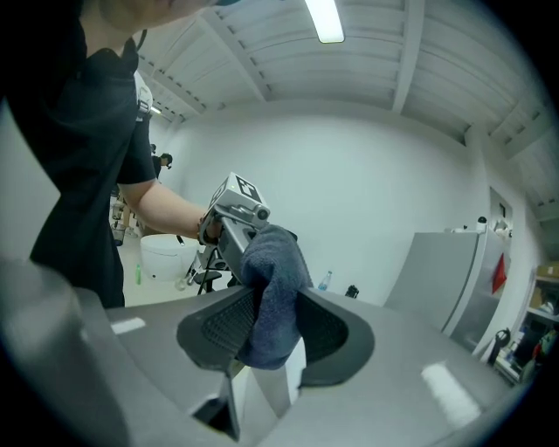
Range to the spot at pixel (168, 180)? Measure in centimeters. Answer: It's roughly 243.9 cm from the lens.
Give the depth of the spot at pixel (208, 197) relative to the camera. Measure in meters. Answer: Maybe 1.670 m.
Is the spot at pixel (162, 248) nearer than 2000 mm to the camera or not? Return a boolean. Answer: true
